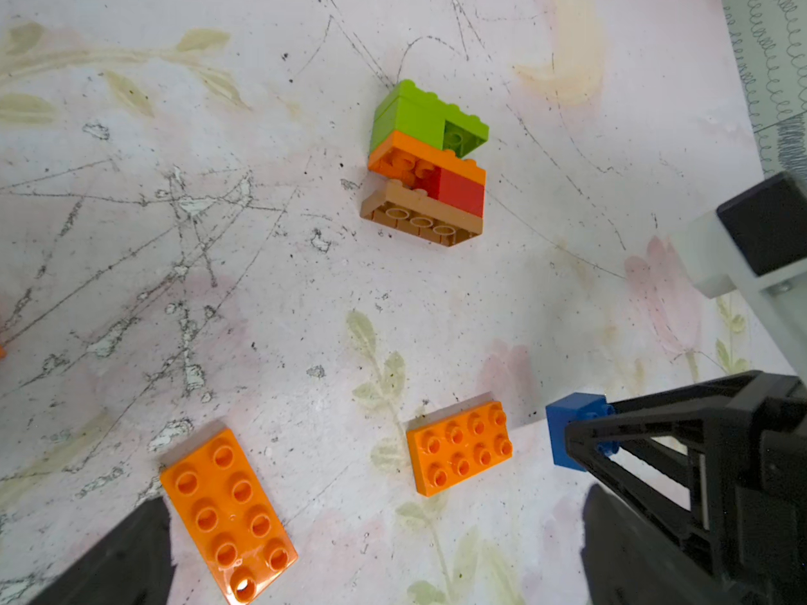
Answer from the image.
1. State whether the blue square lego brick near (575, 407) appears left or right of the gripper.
right
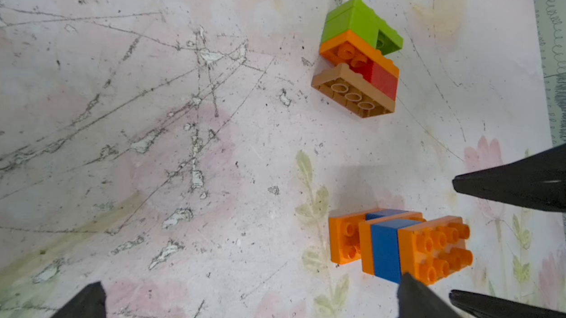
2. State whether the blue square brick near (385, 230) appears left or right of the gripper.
right
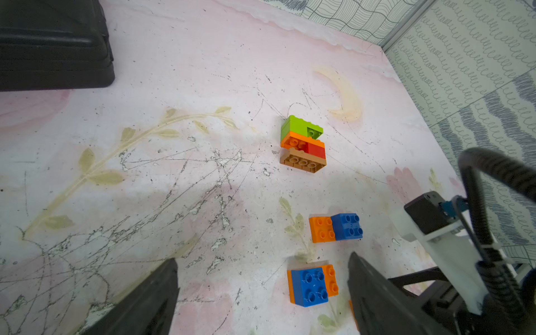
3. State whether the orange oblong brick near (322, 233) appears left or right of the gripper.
right
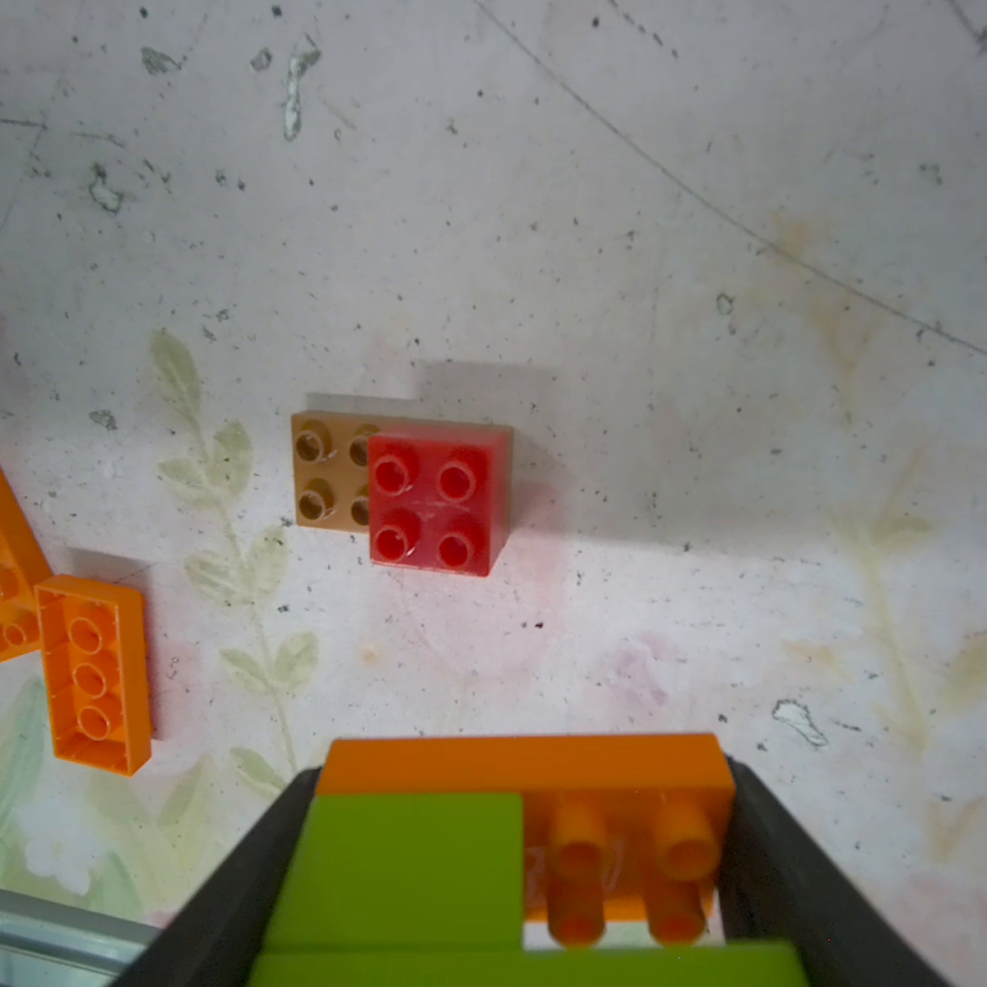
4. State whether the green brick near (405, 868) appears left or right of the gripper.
left
